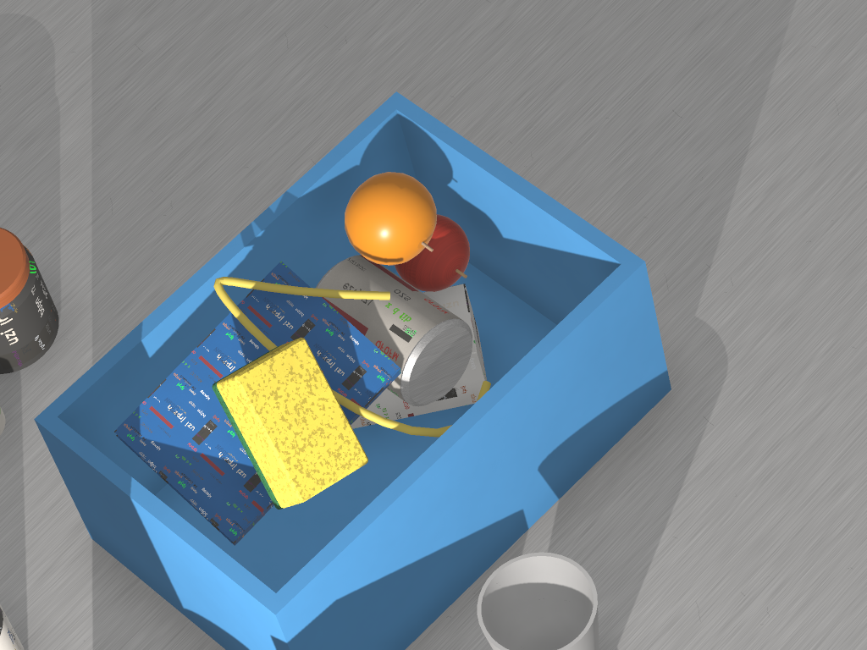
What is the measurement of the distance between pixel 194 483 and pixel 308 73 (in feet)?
1.665

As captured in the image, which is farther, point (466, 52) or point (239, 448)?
point (466, 52)

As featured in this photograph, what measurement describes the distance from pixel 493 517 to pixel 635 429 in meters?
0.152

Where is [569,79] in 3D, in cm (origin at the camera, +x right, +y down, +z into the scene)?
(11.2, -20.2, 286.2)

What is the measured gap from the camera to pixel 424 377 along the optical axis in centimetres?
257.6

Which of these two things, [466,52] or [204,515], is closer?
[204,515]

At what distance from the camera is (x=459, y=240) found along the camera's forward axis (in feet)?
8.696

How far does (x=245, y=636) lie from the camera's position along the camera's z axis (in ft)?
8.292

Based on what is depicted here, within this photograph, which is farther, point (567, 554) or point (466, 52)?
point (466, 52)

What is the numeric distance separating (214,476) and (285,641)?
5.90 inches

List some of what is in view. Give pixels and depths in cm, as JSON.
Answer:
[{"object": "can", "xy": [404, 329], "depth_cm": 256.4}, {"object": "book", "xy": [199, 422], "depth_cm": 254.1}]

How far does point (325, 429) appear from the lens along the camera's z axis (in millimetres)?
2496

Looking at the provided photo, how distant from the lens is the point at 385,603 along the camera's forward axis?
2.523 meters

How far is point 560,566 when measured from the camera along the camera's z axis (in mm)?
2476

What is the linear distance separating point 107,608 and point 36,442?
0.561ft

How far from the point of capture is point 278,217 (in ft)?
8.585

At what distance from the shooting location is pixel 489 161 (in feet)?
8.566

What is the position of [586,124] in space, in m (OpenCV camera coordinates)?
(0.124, -0.163, 2.832)
